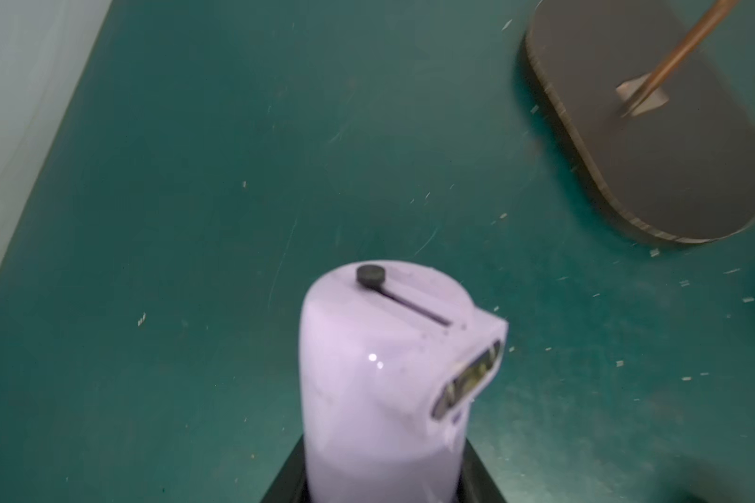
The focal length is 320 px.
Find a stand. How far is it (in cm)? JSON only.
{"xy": [656, 147], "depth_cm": 22.0}
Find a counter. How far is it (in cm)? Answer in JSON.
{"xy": [153, 196], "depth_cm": 25.7}
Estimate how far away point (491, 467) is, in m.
0.201
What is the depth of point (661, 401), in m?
0.203
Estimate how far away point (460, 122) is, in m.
0.252
